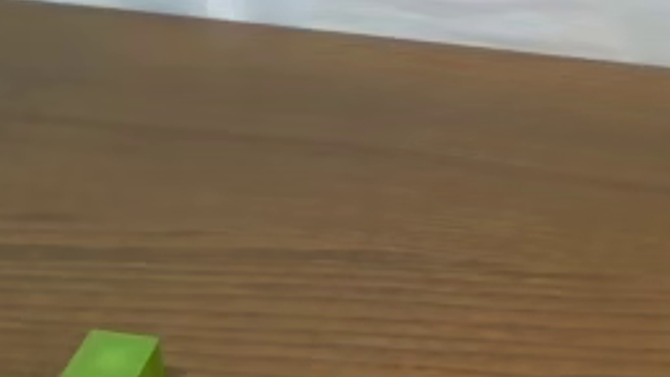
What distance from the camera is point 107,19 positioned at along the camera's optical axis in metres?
0.651

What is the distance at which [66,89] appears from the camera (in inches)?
21.85

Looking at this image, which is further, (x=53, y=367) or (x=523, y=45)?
(x=523, y=45)

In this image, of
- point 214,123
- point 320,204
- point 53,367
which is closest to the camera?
point 53,367

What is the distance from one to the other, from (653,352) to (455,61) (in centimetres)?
29.9

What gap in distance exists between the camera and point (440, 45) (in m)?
0.616

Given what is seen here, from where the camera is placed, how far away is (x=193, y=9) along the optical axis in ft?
2.160

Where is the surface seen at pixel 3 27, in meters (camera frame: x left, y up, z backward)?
(0.224, 0.111, -0.634)

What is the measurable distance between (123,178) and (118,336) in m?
0.156

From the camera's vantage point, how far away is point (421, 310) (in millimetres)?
375

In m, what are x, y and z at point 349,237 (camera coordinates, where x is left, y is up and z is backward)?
(-0.009, -0.024, -0.421)

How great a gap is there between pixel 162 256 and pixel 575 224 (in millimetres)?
204

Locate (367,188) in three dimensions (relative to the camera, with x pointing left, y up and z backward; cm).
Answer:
(-1.9, 0.0, -45.9)

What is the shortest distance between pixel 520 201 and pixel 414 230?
0.209 feet

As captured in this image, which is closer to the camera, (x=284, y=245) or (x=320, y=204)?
(x=284, y=245)

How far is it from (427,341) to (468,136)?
0.595 ft

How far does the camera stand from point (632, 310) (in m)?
0.371

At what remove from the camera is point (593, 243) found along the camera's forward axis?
1.363 ft

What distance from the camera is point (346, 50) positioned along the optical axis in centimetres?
60.9

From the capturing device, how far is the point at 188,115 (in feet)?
1.728

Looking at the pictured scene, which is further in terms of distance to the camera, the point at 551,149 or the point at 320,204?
the point at 551,149

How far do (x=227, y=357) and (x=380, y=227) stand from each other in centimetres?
11.2

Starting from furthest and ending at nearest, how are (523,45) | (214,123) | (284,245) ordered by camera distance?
1. (523,45)
2. (214,123)
3. (284,245)
